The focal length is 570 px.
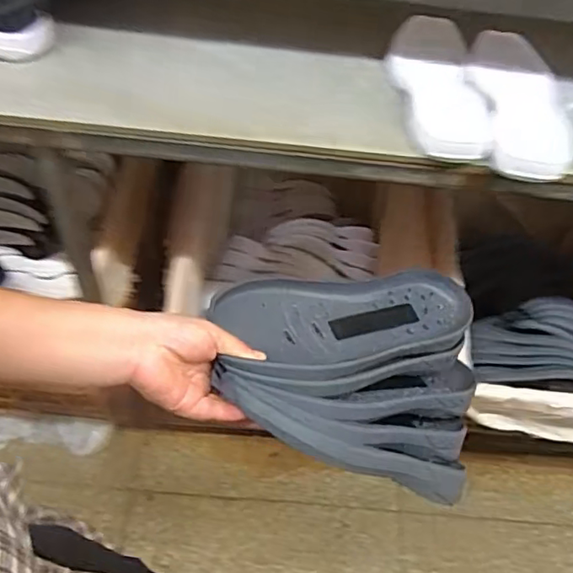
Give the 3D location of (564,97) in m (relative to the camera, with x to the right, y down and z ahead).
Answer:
(0.357, -0.242, 0.734)

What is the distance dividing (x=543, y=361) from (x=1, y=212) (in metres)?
1.064

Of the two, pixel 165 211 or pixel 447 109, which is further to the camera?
pixel 165 211

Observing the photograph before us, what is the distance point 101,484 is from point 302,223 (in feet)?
2.459

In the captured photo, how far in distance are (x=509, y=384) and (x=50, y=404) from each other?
89.7 centimetres

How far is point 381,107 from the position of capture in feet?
2.303

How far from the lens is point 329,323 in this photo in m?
0.555

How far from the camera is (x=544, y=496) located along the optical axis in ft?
4.529

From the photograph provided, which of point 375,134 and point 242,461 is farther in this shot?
point 242,461

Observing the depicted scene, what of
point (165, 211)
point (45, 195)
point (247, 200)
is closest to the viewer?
point (45, 195)

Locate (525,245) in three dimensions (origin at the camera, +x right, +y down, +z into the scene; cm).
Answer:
(53.0, -9.1, 127.0)

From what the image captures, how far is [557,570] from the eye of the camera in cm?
127.0

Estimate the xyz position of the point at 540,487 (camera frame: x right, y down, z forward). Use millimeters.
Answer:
(619, 490, 1396)

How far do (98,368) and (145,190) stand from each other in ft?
2.880

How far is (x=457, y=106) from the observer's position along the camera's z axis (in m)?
0.688

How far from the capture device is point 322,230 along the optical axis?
1305 mm

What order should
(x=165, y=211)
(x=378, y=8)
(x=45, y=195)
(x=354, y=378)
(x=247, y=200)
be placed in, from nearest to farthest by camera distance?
(x=354, y=378) < (x=378, y=8) < (x=45, y=195) < (x=165, y=211) < (x=247, y=200)

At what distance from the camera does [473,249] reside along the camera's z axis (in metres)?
1.307

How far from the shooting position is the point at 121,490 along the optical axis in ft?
4.290

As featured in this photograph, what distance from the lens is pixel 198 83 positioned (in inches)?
27.22

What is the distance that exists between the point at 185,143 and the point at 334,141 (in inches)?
6.63

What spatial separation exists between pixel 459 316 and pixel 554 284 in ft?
2.808

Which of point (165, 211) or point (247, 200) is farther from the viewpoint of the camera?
point (247, 200)
